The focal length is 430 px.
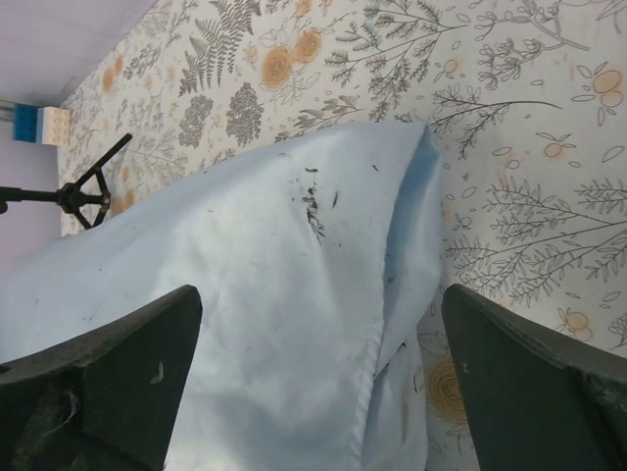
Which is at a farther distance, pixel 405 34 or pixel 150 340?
pixel 405 34

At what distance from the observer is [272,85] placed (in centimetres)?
40.0

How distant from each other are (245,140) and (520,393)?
379mm

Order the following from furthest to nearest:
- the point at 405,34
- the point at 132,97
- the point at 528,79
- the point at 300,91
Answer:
the point at 132,97
the point at 300,91
the point at 405,34
the point at 528,79

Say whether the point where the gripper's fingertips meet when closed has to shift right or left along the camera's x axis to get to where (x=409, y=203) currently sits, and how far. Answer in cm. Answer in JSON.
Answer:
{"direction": "right", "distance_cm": 4.5}

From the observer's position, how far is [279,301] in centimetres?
20.6

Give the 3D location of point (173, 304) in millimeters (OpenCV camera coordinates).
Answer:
(-40, 20, 122)

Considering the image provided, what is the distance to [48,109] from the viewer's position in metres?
0.743

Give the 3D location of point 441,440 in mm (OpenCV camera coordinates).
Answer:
(87, 139, 283)

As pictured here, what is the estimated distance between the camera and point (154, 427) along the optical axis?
0.355 feet

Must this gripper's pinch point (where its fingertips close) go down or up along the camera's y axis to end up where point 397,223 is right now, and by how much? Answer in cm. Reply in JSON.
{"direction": "up", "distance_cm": 2.6}

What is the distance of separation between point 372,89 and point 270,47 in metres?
0.134

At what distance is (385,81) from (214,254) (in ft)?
0.627

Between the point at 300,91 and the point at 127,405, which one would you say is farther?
the point at 300,91

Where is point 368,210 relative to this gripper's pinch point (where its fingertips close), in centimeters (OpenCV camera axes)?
(2.3, -3.2, 4.9)

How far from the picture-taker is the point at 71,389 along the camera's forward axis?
7.4 centimetres

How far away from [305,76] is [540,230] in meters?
0.234

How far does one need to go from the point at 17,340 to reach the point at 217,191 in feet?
0.690

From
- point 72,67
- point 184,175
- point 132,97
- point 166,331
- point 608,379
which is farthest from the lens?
point 72,67

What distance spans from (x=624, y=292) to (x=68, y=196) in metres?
0.620

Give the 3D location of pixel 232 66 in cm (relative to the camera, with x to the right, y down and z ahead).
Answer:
(-8.4, -17.6, 44.3)

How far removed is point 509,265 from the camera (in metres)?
0.255

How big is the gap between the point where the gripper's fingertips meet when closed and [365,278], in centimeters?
5.7

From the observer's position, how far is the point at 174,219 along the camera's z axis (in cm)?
22.7

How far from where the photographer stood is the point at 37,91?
76.0 centimetres

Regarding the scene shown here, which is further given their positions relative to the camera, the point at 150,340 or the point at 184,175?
the point at 184,175

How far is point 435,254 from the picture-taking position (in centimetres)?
21.1
